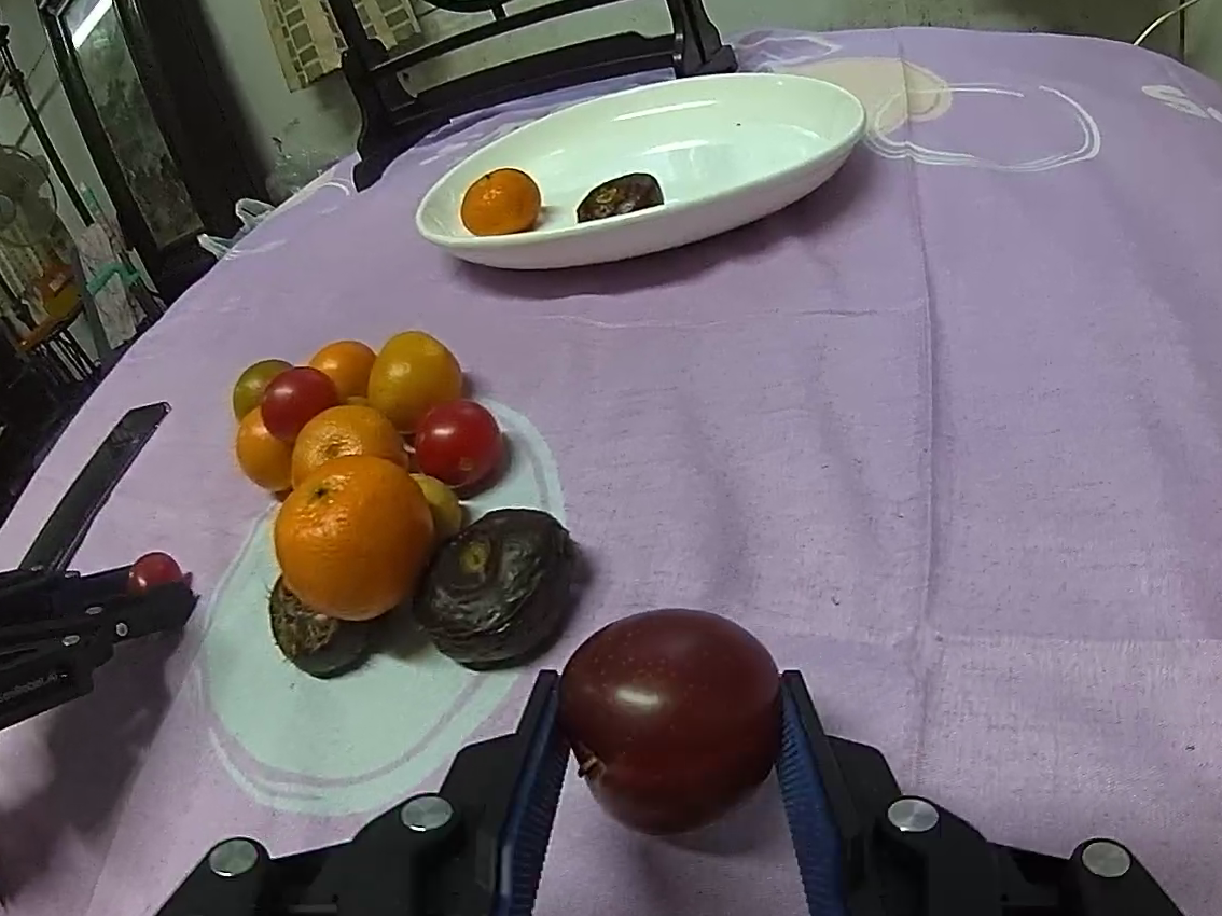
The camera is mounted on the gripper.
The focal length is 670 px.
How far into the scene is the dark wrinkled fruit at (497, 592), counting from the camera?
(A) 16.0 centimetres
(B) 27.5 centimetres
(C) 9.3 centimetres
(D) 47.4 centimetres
(A) 16.0 centimetres
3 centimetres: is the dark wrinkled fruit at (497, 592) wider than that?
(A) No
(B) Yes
(B) Yes
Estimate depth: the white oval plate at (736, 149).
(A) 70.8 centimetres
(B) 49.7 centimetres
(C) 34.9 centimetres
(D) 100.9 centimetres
(C) 34.9 centimetres
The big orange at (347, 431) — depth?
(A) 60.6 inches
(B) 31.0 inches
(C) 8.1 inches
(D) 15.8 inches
(C) 8.1 inches
